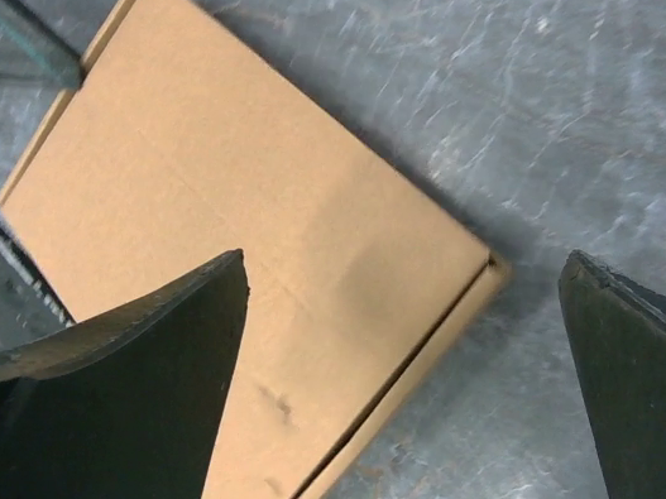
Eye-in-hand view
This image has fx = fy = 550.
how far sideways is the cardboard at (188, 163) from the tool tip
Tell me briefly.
Estimate: 8.4 cm left.

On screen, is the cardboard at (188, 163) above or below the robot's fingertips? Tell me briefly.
In the photo, the cardboard at (188, 163) is above the robot's fingertips.

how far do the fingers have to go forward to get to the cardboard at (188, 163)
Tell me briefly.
I'd say 6.4 cm.

